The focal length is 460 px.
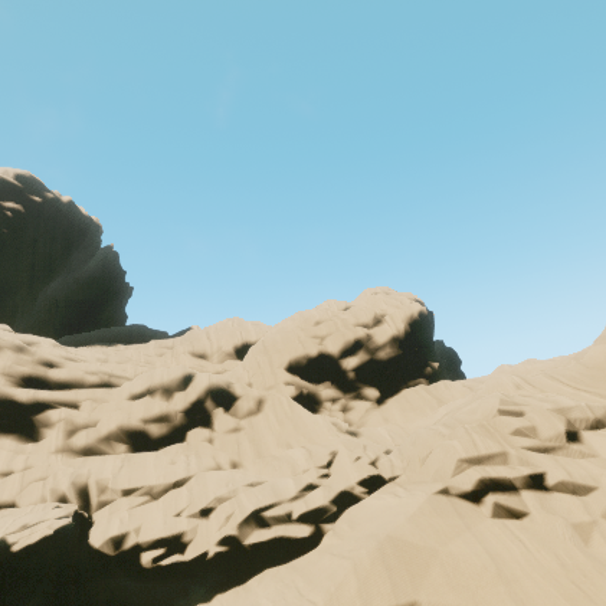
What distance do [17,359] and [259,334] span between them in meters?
19.7

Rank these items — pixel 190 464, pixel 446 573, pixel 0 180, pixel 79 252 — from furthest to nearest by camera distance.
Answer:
pixel 79 252 > pixel 0 180 > pixel 190 464 > pixel 446 573

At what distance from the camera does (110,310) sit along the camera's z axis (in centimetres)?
6752

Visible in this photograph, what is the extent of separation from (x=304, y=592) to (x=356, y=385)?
1773 centimetres

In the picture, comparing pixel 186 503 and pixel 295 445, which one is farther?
pixel 295 445

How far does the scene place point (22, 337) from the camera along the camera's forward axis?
31720 millimetres

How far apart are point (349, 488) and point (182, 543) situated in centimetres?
689

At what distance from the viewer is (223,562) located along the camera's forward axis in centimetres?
1709

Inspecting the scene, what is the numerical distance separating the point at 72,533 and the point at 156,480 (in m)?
3.73

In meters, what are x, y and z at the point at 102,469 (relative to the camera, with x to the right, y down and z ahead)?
(-9.45, 7.95, 21.24)

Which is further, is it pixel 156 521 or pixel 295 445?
pixel 295 445

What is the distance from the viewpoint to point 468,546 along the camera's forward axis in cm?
1361

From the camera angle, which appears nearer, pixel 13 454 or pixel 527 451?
pixel 527 451

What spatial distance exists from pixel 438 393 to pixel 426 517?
16.1m

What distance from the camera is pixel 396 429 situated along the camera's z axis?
80.7 ft

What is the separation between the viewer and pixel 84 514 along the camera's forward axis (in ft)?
63.7

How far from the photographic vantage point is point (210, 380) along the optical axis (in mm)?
26852

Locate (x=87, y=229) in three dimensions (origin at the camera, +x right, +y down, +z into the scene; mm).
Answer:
(-29191, -9641, 62164)

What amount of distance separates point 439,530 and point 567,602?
3.58 m

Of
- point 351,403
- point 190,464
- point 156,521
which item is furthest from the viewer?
point 351,403

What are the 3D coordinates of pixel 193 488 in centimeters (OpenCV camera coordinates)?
(-468, 798, 1921)

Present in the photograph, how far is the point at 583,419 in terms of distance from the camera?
56.8ft

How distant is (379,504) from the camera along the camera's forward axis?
53.5 feet
